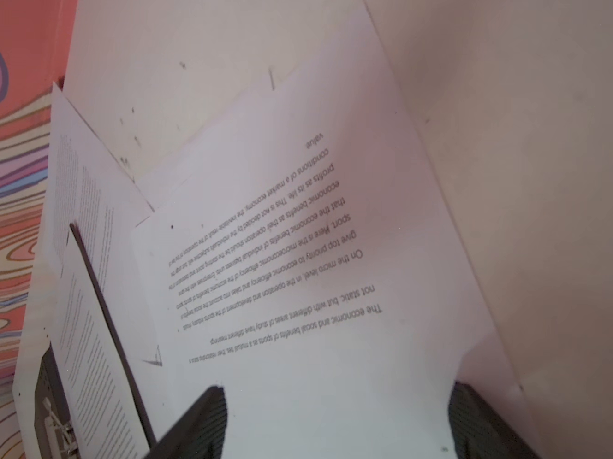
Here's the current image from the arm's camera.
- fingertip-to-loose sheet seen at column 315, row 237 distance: 5.7 centimeters
